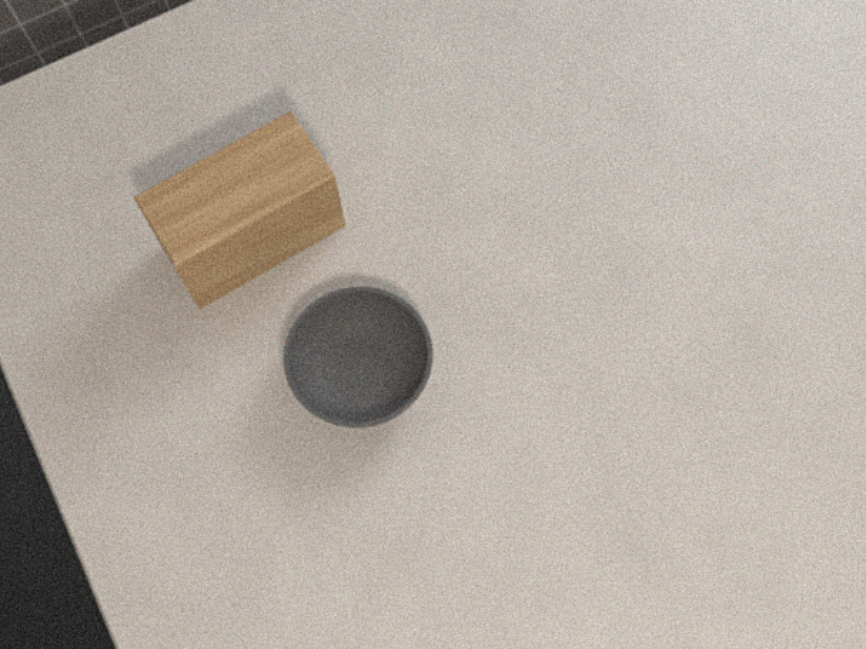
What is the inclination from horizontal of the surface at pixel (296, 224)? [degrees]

90°

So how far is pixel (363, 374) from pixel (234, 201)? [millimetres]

131 millimeters

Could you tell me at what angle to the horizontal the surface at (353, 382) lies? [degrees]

0°

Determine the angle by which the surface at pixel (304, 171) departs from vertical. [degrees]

90°

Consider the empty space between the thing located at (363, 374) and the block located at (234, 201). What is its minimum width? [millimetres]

46 millimeters

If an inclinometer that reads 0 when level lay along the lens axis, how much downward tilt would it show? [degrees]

69°

